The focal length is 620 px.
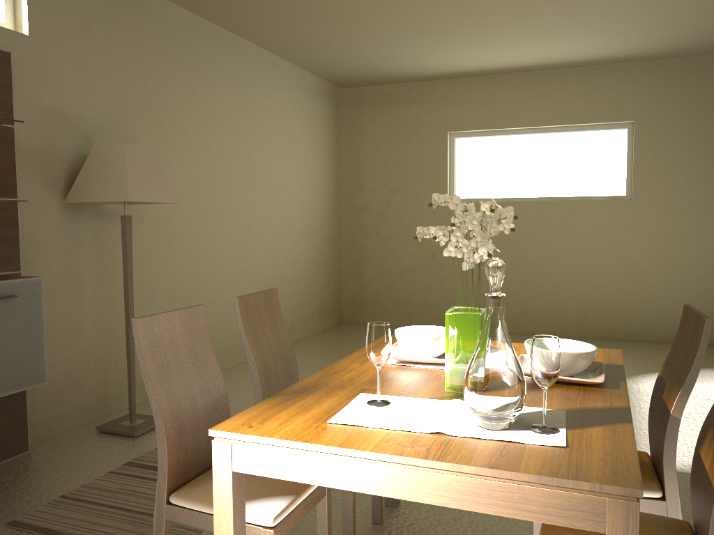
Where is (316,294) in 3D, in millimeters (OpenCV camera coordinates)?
(-470, 315, 7255)

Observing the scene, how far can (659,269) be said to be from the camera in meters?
6.62

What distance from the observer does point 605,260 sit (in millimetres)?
6814

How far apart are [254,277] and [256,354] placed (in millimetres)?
3527

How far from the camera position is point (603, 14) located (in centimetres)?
505

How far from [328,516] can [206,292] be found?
3.38 m

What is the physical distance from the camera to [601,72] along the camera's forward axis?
6697mm

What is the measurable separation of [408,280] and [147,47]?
4.23m

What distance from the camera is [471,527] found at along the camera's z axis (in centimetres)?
265

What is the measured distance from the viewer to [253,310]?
256cm

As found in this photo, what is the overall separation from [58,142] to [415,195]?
14.9ft

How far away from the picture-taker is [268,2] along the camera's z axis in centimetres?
473

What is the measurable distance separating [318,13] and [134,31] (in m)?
1.47

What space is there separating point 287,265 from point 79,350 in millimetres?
2862

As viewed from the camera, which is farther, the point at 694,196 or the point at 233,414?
the point at 694,196

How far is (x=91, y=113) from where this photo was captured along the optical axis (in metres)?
4.01

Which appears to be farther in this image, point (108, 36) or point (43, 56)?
point (108, 36)

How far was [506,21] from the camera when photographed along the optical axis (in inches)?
206

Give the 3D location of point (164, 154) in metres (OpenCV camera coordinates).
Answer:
(-1.46, -0.85, 4.68)

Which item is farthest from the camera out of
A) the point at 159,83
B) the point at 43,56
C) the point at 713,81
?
the point at 713,81

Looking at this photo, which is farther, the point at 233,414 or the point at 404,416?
the point at 233,414

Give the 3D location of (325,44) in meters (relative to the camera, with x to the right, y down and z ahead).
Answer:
(-0.29, -2.12, 5.85)

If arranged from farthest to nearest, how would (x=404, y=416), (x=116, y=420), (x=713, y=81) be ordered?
(x=713, y=81)
(x=116, y=420)
(x=404, y=416)
